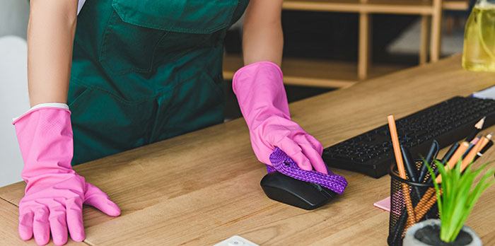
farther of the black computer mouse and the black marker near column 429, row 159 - The black computer mouse.
